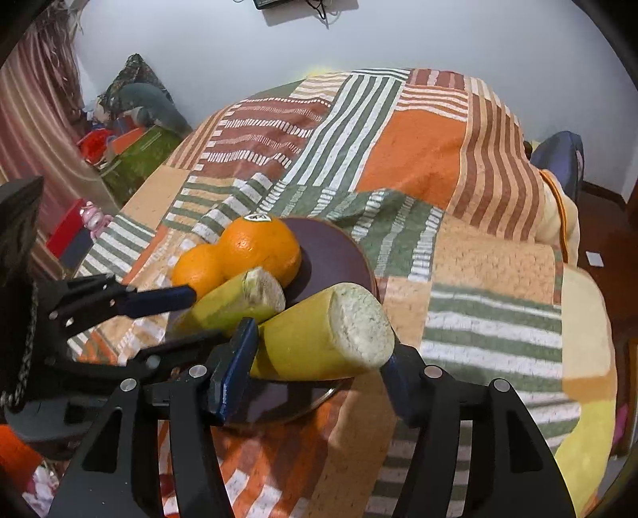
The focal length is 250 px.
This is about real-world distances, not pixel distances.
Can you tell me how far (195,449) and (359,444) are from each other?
0.106 meters

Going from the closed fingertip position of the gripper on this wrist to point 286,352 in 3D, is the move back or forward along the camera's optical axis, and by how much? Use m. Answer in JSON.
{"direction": "back", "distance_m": 0.027}

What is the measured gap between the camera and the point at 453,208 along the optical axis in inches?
9.04

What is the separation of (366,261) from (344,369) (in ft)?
0.356

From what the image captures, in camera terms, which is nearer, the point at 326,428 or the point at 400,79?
the point at 326,428

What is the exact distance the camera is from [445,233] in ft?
0.679

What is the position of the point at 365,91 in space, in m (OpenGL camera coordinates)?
(0.092, 0.296, -0.340)

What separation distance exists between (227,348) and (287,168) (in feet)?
0.930

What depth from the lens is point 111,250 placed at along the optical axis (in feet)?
1.024

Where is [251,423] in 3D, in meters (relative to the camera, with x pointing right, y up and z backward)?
(-0.039, -0.103, -0.132)

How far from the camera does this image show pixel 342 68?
0.844m

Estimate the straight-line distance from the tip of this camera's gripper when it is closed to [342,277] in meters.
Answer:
0.066

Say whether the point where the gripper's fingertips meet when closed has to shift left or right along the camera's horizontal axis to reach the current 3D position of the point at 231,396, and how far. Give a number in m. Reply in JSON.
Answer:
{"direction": "left", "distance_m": 0.028}

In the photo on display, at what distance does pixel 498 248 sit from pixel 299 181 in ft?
0.796

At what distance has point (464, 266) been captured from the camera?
0.166 metres

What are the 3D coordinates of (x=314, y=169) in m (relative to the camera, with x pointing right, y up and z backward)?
(0.004, 0.124, -0.305)

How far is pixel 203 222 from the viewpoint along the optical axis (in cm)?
26.4

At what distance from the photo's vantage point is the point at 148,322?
8.23 inches

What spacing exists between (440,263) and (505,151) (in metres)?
0.260

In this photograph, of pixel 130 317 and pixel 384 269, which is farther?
pixel 384 269

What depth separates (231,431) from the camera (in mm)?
138

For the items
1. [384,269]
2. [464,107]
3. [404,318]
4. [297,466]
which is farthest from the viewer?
[464,107]

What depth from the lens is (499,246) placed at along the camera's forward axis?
0.540 ft

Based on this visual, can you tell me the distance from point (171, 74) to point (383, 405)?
167.6cm

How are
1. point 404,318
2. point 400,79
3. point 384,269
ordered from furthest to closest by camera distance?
point 400,79 → point 384,269 → point 404,318

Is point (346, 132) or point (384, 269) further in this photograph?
point (346, 132)

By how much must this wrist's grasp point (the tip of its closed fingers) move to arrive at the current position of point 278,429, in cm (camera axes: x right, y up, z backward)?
(-2.2, -7.2, -0.4)
